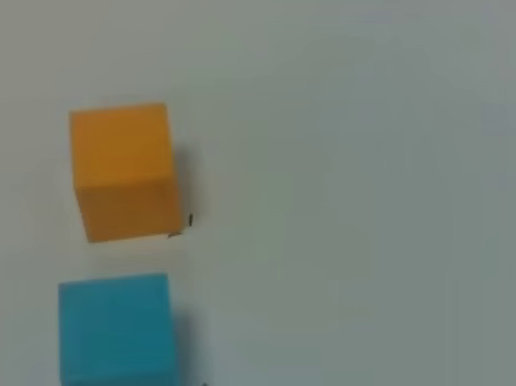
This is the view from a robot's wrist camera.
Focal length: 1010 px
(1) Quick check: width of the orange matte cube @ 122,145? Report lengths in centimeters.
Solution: around 4 cm
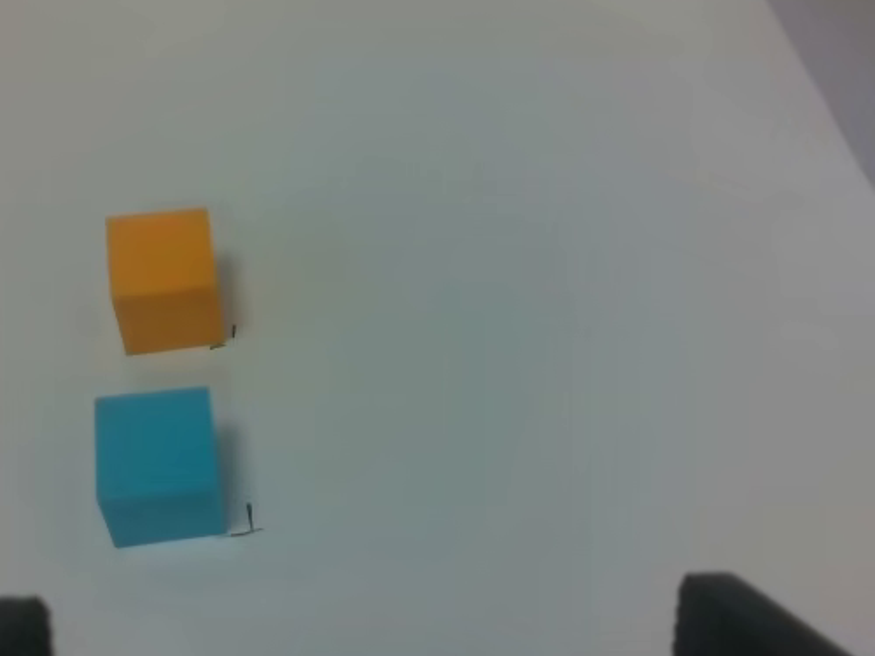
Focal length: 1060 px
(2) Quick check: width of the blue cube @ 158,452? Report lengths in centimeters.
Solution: around 4 cm
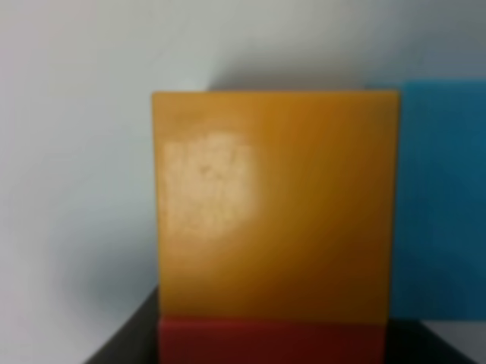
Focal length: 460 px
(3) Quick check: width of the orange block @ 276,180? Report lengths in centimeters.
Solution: around 4 cm
